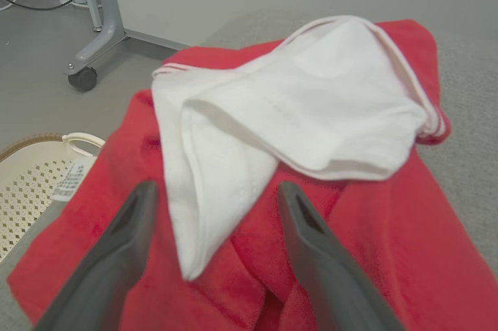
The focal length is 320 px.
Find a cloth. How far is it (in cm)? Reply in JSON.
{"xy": [324, 108], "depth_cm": 11.3}
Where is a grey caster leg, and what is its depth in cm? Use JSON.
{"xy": [82, 77], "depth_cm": 78.1}
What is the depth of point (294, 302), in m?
0.089
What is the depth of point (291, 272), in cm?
9.5
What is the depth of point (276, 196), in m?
0.107
